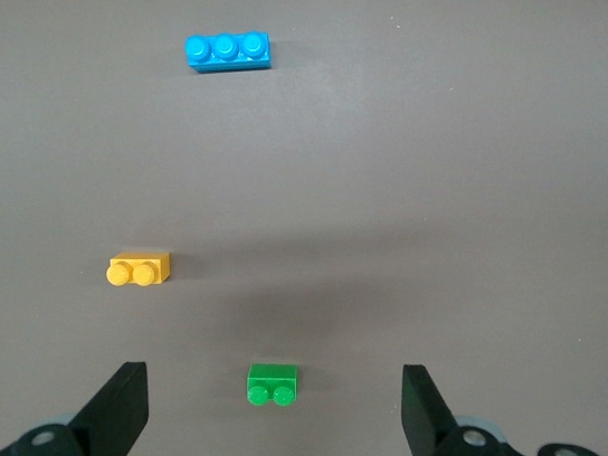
Which would survive longer if the image were gradually cropped from the left: the yellow block at [130, 267] or the blue three-stud brick at [225, 51]? Answer: The blue three-stud brick.
In OpenGL-style texture coordinates with v = 0 at the bottom of the image, which has the greater v, the green brick at [272, 381] or the blue three-stud brick at [225, 51]? Answer: The blue three-stud brick.
After rotating the picture a whole turn, is the yellow block at [130, 267] on the right or left of the blue three-stud brick at [225, 51]? Answer: Left.
